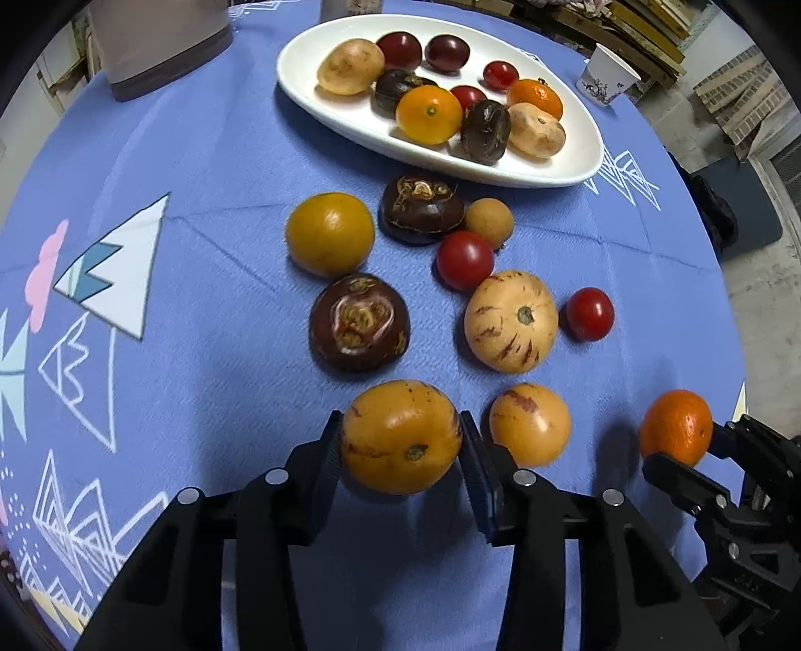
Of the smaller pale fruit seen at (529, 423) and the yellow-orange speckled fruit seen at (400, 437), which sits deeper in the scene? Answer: The smaller pale fruit is more distant.
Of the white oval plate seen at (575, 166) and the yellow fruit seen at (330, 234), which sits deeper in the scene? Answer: The white oval plate is more distant.
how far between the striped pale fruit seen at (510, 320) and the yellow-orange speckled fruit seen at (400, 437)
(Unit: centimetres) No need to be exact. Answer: 6 cm or so.
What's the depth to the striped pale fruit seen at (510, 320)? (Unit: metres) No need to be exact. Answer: Roughly 0.12 m.
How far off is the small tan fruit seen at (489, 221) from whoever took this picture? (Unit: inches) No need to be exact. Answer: About 5 in from the camera.
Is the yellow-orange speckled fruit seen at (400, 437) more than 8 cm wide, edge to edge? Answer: no
